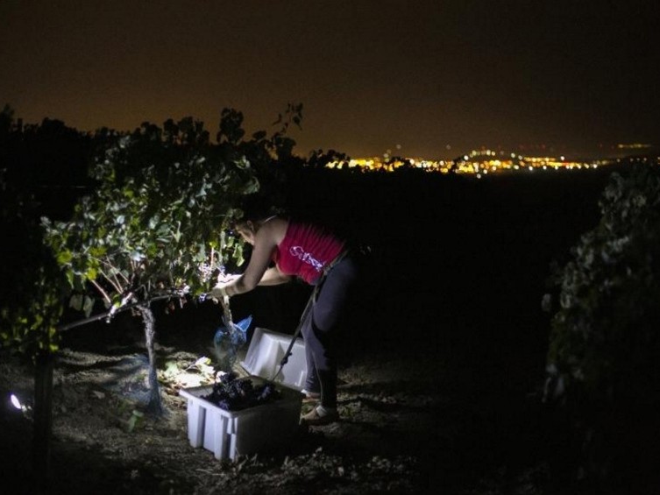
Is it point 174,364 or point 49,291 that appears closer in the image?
point 49,291

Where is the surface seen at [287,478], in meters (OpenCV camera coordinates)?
(-0.29, 1.54, 4.57)

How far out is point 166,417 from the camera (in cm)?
581

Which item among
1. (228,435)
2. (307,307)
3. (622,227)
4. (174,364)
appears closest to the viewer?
(622,227)

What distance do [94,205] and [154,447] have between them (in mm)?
1860

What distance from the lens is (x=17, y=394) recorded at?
217 inches

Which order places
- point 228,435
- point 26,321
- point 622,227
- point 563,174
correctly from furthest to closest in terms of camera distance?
point 563,174 → point 228,435 → point 26,321 → point 622,227

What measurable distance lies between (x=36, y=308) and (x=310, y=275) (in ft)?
7.49

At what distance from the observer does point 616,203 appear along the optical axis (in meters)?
3.59

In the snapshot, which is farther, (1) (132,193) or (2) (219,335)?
(2) (219,335)

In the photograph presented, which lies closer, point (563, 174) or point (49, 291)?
point (49, 291)

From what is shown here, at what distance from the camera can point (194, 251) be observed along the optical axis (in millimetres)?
5344

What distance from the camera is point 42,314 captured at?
4091 millimetres

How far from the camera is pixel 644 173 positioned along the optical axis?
3671 millimetres

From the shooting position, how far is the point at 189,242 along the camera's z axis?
5169 millimetres

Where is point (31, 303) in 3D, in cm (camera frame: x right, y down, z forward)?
(-174, 33, 400)

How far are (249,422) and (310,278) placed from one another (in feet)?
4.59

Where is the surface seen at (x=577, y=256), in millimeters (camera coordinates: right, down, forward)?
(1176, 42, 3257)

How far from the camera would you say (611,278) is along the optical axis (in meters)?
2.93

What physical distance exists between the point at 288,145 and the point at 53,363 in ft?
7.42

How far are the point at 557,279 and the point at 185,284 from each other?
3195 mm

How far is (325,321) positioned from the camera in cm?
555

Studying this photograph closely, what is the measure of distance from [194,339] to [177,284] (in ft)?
11.1
